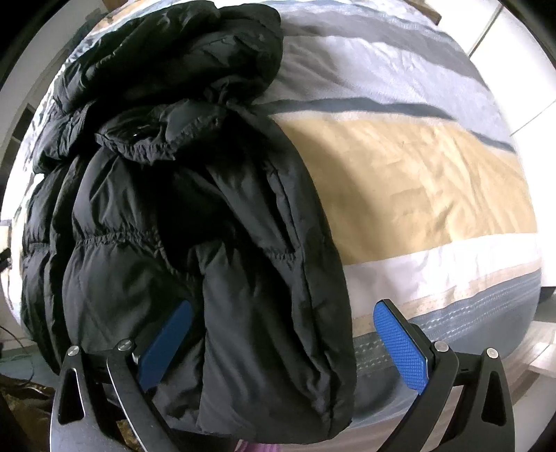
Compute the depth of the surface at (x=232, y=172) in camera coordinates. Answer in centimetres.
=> It's about 16.4 centimeters away.
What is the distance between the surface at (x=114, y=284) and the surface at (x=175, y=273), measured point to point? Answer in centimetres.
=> Roughly 5.7 centimeters in a straight line.
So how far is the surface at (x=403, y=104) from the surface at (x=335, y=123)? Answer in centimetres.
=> ~12.0 centimeters
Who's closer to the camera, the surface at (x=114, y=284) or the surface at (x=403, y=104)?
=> The surface at (x=114, y=284) is closer.
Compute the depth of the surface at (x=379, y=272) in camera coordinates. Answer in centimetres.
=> The camera is 19.5 centimeters from the surface at (x=379, y=272).
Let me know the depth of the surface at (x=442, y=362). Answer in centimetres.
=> It's about 5.3 centimeters away.
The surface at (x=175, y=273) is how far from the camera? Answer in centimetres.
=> About 14.9 centimeters from the camera.
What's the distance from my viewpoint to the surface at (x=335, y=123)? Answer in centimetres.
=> The surface at (x=335, y=123) sits about 21.4 centimeters away.
